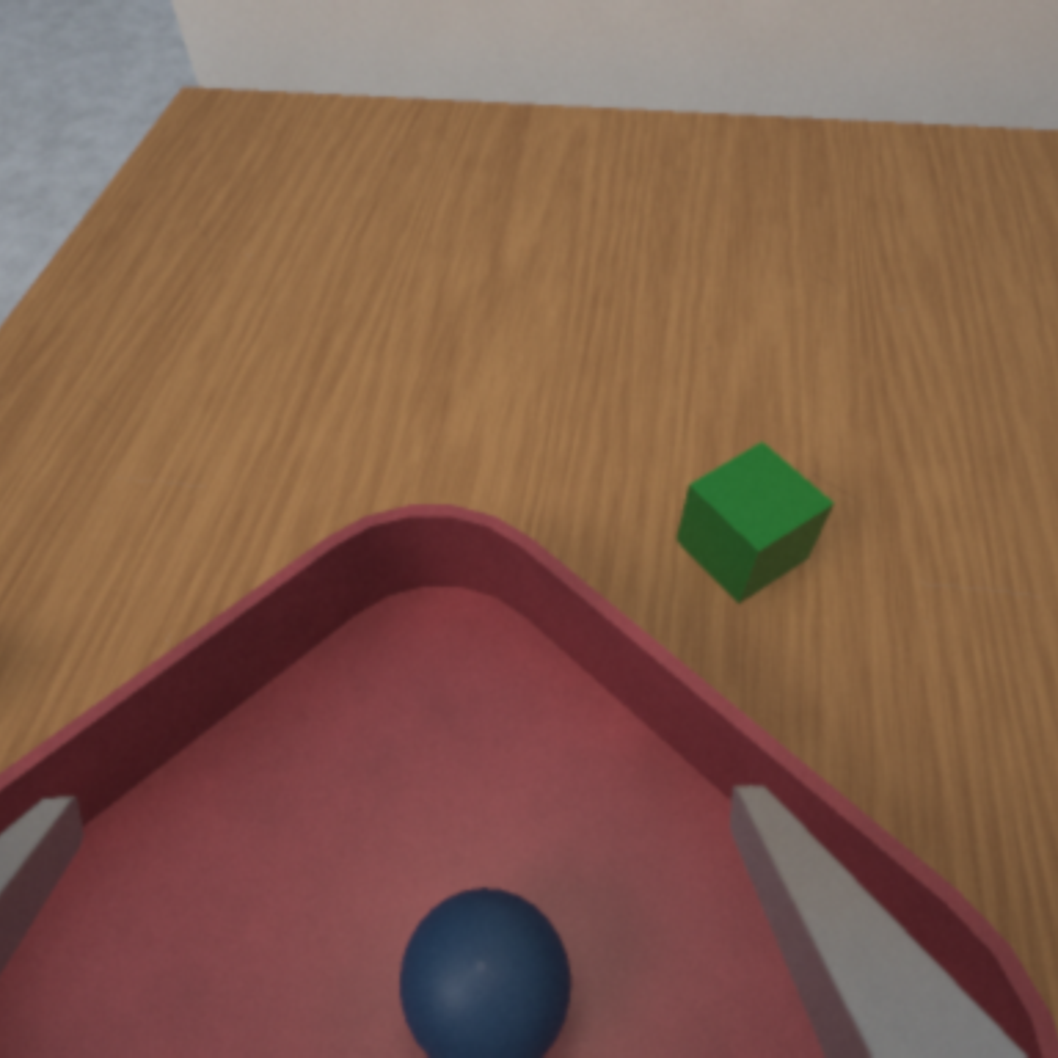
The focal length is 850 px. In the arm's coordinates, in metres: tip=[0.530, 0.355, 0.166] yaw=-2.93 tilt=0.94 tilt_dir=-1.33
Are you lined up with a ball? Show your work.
Ball: at (486, 979)
Spot straight below the gripper: (464, 959)
Offset right in the picture ~ 0.005 m
Offset up in the picture ~ -0.004 m
Picture right, in the arm's axes = (cos(yaw), sin(yaw)) = (cos(-2.93), sin(-2.93)) = (-0.978, -0.210)
Picture up, in the arm's axes = (-sin(yaw), cos(yaw)) = (0.210, -0.978)
Move = offset right * picture right + offset up * picture up = 0.005 * (-0.978, -0.210) + (-0.004) * (0.210, -0.978) = (-0.006, 0.003) m
Goal = tip + move = (0.530, 0.355) + (-0.006, 0.003) = (0.524, 0.358) m
Length of the move = sqrt((-0.006)**2 + 0.003**2) = 0.007 m
Lined up (within 0.02 m)? 0.007 < 0.02, so yes
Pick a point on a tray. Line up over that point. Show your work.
Tray: at (395, 797)
Spot straight below the gripper: (464, 959)
Offset right in the picture ~ -0.024 m
Offset up in the picture ~ 0.052 m
Picture right, in the arm's axes = (cos(yaw), sin(yaw)) = (cos(-2.93), sin(-2.93)) = (-0.978, -0.210)
Picture up, in the arm's axes = (-sin(yaw), cos(yaw)) = (0.210, -0.978)
Move = offset right * picture right + offset up * picture up = -0.024 * (-0.978, -0.210) + 0.052 * (0.210, -0.978) = (0.034, -0.046) m
Goal = tip + move = (0.530, 0.355) + (0.034, -0.046) = (0.564, 0.309) m
Length of the move = sqrt(0.034**2 + (-0.046)**2) = 0.057 m
Lined up before the move (within 0.02 m)? 0.057 >= 0.02, so no
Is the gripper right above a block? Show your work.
Block: at (750, 522)
Spot straight below the gripper: (464, 959)
Offset right in the picture ~ 0.094 m
Offset up in the picture ~ 0.128 m
Picture right, in the arm's axes = (cos(yaw), sin(yaw)) = (cos(-2.93), sin(-2.93)) = (-0.978, -0.210)
Picture up, in the arm's axes = (-sin(yaw), cos(yaw)) = (0.210, -0.978)
Move = offset right * picture right + offset up * picture up = 0.094 * (-0.978, -0.210) + 0.128 * (0.210, -0.978) = (-0.065, -0.145) m
Goal = tip + move = (0.530, 0.355) + (-0.065, -0.145) = (0.465, 0.210) m
Length of the move = sqrt((-0.065)**2 + (-0.145)**2) = 0.159 m
Lined up (within 0.02 m)? 0.159 >= 0.02, so no
